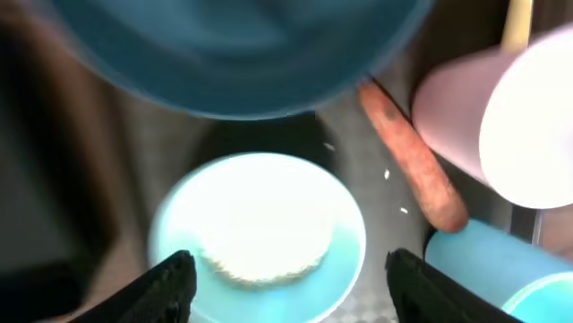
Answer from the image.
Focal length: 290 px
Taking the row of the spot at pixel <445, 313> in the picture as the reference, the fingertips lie above it.
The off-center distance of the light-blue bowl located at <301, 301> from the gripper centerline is 9 millimeters right.
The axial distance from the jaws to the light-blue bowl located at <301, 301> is 64 millimeters.
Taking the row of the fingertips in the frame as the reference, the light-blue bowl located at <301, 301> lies below it.
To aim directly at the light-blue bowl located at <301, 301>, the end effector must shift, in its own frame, down.
